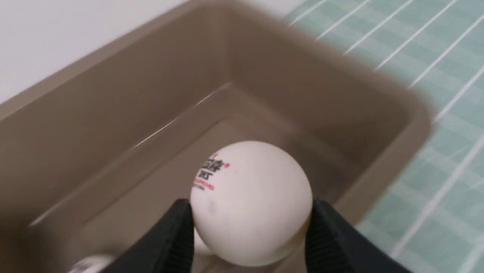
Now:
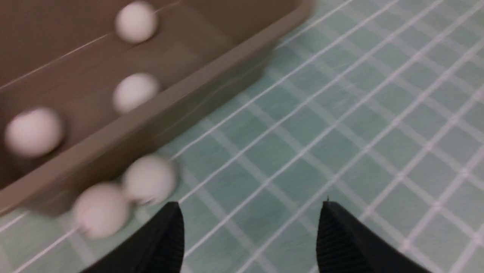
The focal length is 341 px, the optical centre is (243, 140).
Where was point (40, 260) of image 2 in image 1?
out of view
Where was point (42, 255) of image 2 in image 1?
out of view
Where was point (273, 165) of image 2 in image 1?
out of view
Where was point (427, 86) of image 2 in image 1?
out of view
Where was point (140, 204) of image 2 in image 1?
out of view
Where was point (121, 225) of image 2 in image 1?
out of view
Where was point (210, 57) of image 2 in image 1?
hidden
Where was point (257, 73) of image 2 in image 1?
hidden
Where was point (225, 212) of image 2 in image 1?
out of view
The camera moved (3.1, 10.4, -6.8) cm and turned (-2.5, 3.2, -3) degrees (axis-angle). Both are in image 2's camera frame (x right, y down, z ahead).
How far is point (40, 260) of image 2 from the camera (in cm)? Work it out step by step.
Match in image 1: out of view, so can't triangulate
Estimated depth ≈ 26.8 cm
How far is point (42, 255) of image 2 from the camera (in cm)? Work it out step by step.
Match in image 1: out of view, so can't triangulate
Estimated depth ≈ 27.1 cm
